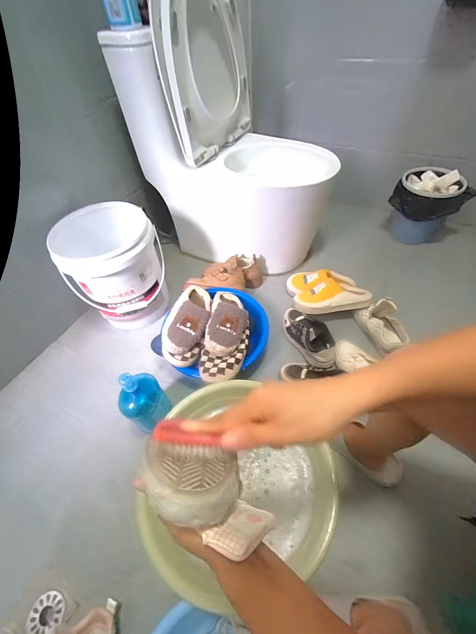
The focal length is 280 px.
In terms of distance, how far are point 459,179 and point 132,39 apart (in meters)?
1.146

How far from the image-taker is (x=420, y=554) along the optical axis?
1.899 ft

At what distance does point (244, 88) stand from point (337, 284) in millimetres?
755

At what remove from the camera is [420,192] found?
3.246 feet

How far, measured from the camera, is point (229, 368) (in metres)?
0.741

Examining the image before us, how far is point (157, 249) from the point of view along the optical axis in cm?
90.6

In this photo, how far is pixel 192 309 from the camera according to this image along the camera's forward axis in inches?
31.91

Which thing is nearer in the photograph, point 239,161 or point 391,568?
point 391,568

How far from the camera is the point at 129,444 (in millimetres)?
776

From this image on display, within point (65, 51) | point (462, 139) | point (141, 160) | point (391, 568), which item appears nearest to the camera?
point (391, 568)

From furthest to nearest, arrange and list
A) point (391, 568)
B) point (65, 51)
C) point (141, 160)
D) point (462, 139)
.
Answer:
1. point (462, 139)
2. point (141, 160)
3. point (65, 51)
4. point (391, 568)

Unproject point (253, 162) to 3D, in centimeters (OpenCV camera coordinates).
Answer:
(5.7, -56.9, 101.4)

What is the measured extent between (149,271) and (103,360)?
352mm

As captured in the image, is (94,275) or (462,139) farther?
(462,139)

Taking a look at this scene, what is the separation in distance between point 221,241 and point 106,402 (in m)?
0.718

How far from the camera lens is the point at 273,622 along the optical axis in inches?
8.96

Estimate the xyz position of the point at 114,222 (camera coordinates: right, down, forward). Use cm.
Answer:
(-40.5, -30.9, 90.6)

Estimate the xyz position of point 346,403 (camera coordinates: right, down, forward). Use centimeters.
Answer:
(9.5, 7.5, 24.0)

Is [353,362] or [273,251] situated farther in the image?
[273,251]

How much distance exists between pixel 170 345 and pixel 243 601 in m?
0.579

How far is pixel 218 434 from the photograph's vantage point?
0.260 metres

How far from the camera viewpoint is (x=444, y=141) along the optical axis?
1.098 meters

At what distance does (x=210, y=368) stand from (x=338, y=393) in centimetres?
52.4
